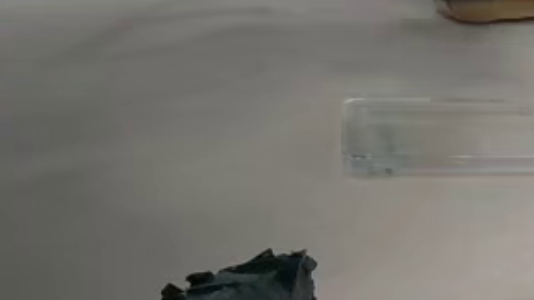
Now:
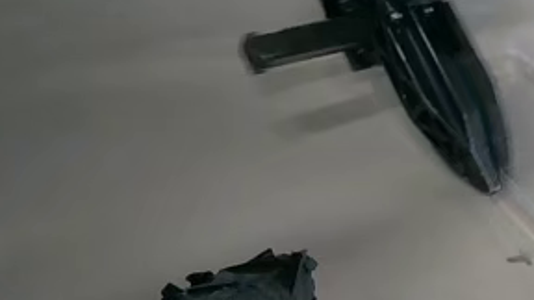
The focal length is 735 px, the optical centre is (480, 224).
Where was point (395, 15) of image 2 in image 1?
moved
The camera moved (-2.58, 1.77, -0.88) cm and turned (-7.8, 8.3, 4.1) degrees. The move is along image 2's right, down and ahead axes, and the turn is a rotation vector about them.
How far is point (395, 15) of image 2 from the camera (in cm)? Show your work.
Match in image 1: it moved, so can't triangulate
Depth ≈ 26.5 cm
